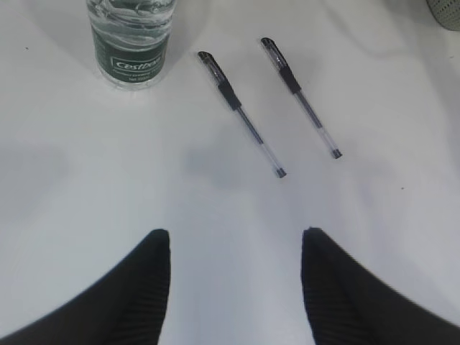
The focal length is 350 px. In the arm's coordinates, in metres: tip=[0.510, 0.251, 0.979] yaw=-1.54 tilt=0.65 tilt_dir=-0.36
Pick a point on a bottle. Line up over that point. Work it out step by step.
Bottle: at (131, 43)
Going straight down, the gripper lands at: (168, 247)
Offset right in the picture: about -0.042 m
Offset up in the picture: about 0.142 m
Picture right, in the arm's axes = (cos(yaw), sin(yaw)) = (cos(-1.54), sin(-1.54)) = (0.031, -1.000)
Picture up, in the arm's axes = (-sin(yaw), cos(yaw)) = (1.000, 0.031)
Move = offset right * picture right + offset up * picture up = -0.042 * (0.031, -1.000) + 0.142 * (1.000, 0.031) = (0.141, 0.046) m
New position = tip + move = (0.510, 0.251) + (0.141, 0.046) = (0.651, 0.297) m
Distance to move = sqrt(0.141^2 + 0.046^2) = 0.148 m
Lined up already (within 0.02 m)? 0.148 >= 0.02, so no
